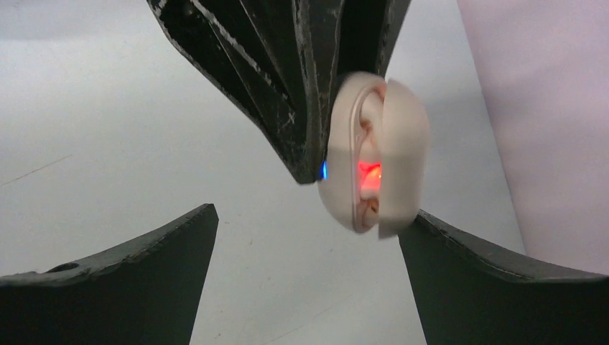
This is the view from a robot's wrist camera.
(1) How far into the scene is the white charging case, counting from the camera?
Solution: Approximately 4.4 inches.
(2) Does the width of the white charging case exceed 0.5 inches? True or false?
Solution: True.
